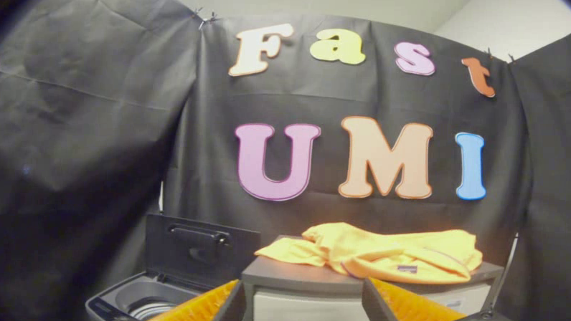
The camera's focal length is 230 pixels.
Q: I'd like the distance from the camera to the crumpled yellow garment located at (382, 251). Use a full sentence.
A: Looking through the camera, the crumpled yellow garment located at (382, 251) is about 237 mm away.
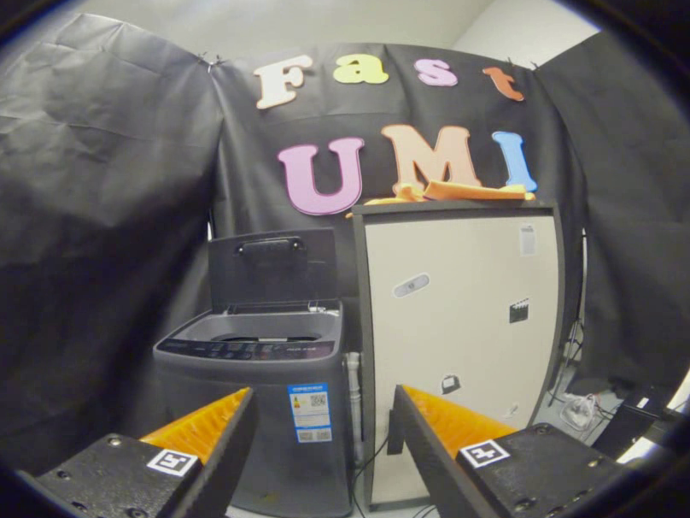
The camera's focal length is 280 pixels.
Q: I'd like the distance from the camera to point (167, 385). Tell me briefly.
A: Looking through the camera, point (167, 385) is about 396 mm away.
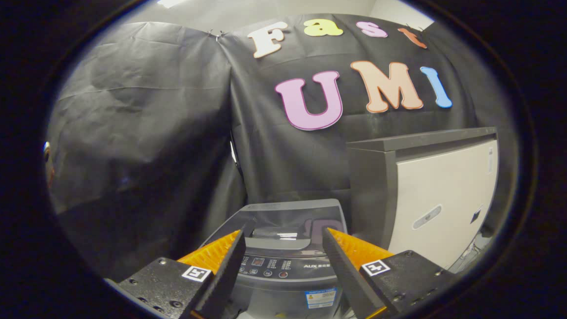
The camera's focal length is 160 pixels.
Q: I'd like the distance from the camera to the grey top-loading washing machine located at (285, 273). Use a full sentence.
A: Looking through the camera, the grey top-loading washing machine located at (285, 273) is about 222 mm away.
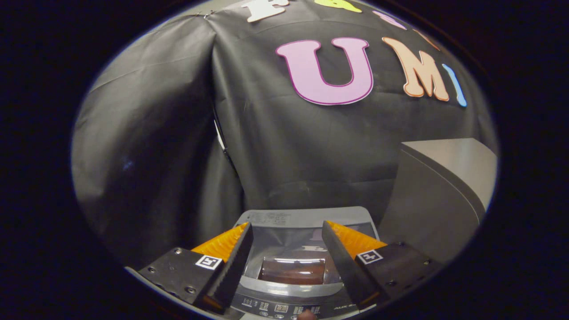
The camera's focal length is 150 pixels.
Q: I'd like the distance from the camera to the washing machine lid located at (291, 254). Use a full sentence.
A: Looking through the camera, the washing machine lid located at (291, 254) is about 282 mm away.
